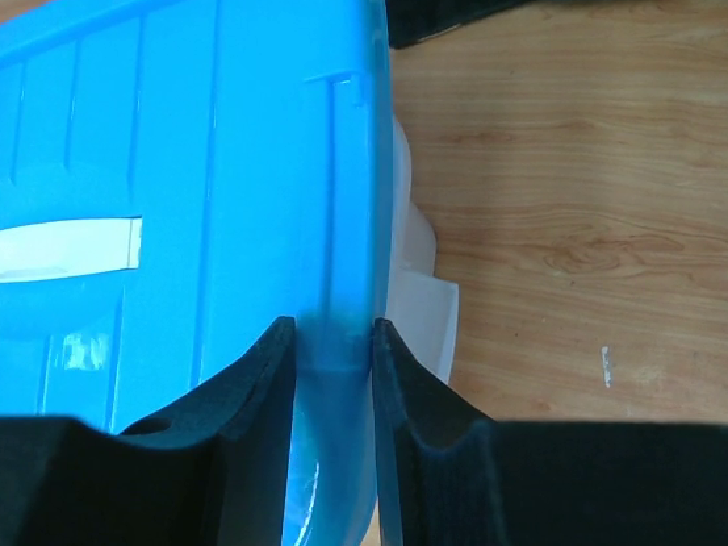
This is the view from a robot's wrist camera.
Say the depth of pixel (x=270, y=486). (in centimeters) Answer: 9.8 cm
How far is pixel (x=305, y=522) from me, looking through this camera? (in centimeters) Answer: 14.4 cm
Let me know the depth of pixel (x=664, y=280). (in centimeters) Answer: 32.5 cm
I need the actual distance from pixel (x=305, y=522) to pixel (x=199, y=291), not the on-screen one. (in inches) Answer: 3.3 in
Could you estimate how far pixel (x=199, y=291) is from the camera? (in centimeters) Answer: 17.7 cm
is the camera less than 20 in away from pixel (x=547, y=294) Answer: yes
